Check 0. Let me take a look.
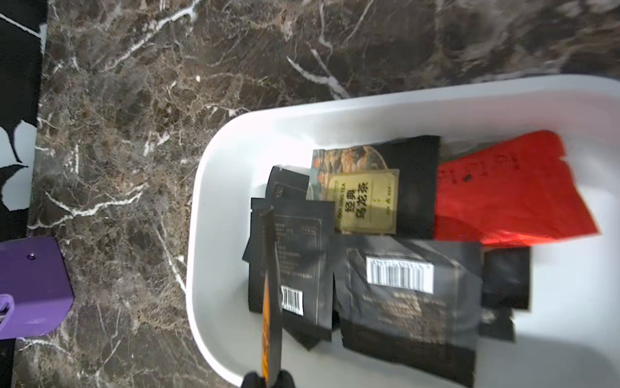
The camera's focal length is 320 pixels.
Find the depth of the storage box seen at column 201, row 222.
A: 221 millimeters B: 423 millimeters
A
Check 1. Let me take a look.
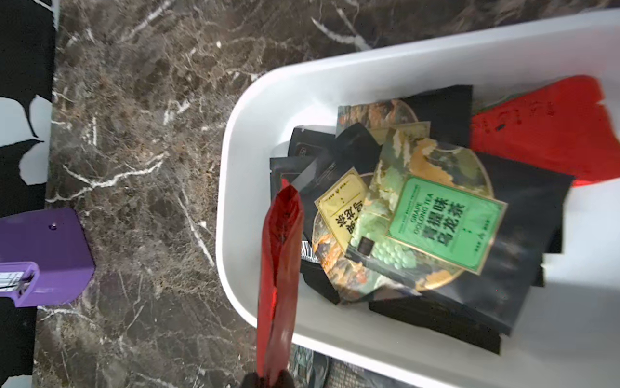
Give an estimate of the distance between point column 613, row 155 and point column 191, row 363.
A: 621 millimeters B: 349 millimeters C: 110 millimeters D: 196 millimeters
B
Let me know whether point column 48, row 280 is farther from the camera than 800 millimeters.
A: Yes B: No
B
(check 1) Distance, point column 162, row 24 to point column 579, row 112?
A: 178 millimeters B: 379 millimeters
B
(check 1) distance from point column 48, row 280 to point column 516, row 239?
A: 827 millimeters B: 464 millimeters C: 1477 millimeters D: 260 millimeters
B
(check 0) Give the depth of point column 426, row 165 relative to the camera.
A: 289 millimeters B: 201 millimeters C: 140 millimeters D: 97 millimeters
B
